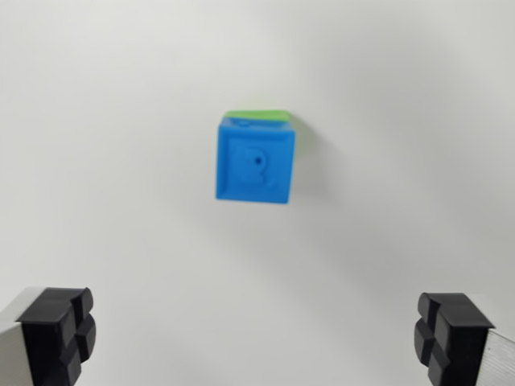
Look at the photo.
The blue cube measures 2.0 in across.
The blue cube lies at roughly 11.2 in from the camera.
